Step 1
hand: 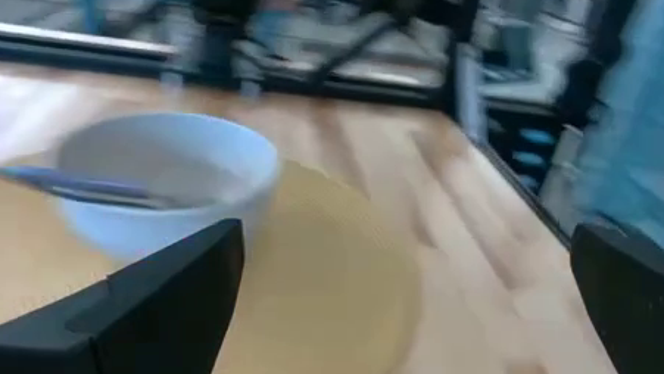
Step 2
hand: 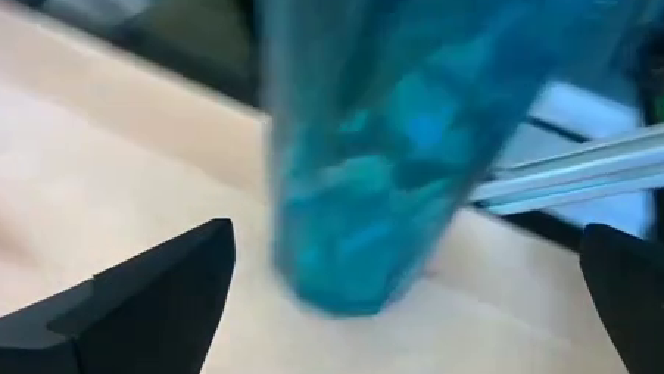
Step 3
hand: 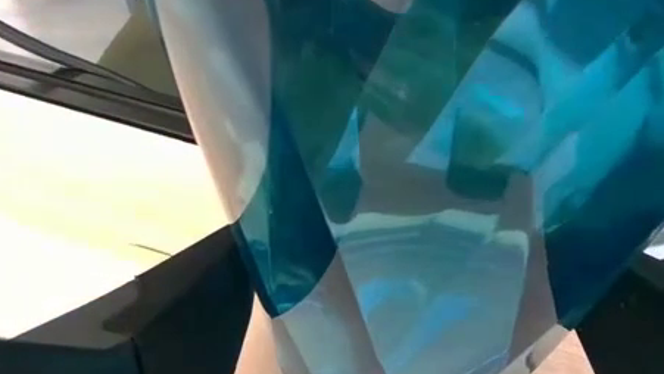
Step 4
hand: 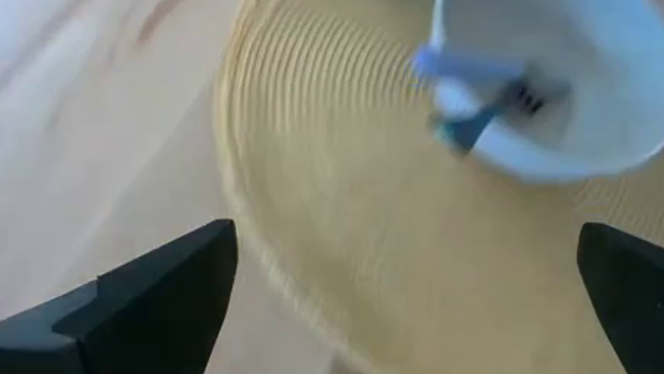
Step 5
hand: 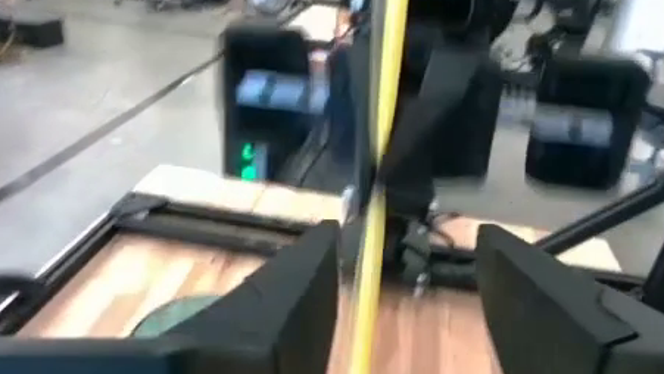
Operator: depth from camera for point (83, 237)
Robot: 669mm
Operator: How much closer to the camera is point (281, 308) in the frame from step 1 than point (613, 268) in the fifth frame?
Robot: 331mm
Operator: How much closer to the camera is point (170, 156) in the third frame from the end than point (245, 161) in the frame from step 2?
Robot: 69mm
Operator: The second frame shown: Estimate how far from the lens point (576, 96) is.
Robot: 383mm
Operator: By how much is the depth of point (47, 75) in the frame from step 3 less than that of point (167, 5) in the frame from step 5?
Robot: 5445mm
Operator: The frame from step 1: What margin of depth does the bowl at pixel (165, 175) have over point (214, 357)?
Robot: 334mm
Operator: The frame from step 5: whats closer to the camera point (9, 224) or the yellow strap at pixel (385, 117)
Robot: the yellow strap at pixel (385, 117)
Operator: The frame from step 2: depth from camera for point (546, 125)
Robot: 343mm
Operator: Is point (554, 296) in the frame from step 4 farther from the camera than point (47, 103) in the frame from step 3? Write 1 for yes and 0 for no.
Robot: 1
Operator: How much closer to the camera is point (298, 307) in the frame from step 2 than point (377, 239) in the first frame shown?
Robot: 251mm
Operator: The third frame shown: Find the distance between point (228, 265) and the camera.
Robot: 88mm
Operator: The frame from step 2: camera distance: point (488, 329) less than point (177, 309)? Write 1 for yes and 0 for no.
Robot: 0
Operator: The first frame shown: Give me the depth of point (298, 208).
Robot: 482mm
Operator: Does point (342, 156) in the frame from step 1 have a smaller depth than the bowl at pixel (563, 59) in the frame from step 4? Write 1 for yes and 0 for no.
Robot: 0
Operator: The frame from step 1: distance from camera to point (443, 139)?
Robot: 733mm
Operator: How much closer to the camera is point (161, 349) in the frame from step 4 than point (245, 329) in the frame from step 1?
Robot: 255mm
